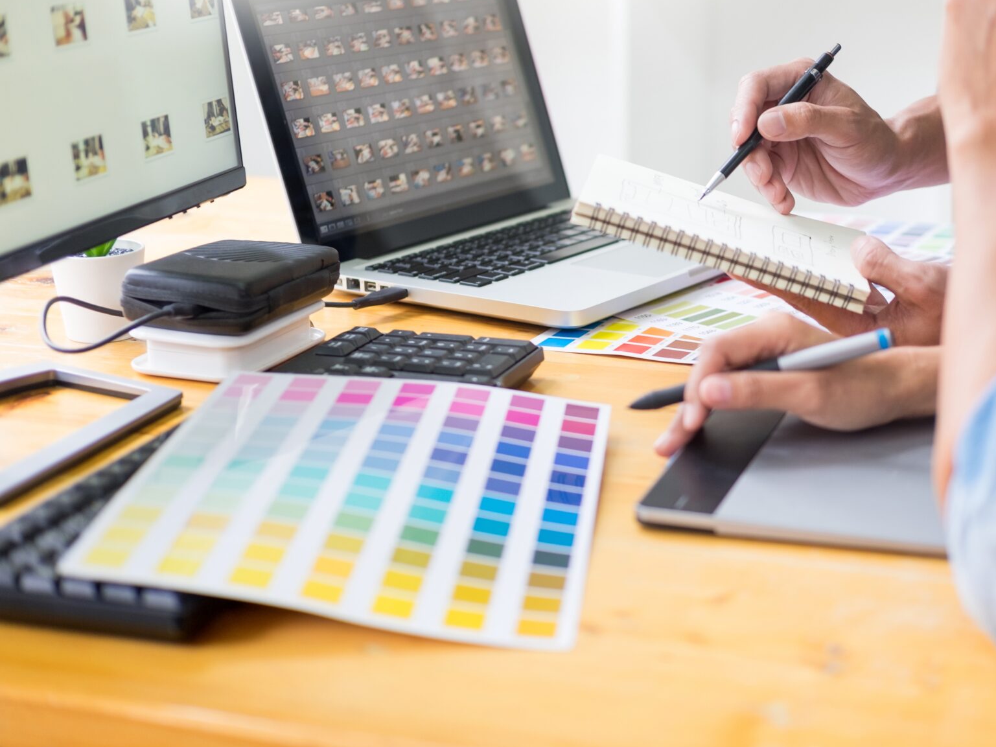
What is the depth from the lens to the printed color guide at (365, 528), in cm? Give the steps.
Edges: (68, 552), (577, 635)
Physical span parallel to the image plane ≈ 24.5 cm
Span in the image = √((577 − 68)² + (635 − 552)²) = 516 px
Focal length ≈ 1830 px
Depth = focal length × physical span ÷ span in the image = 1830 × 24.5 ÷ 516 = 86.9 cm
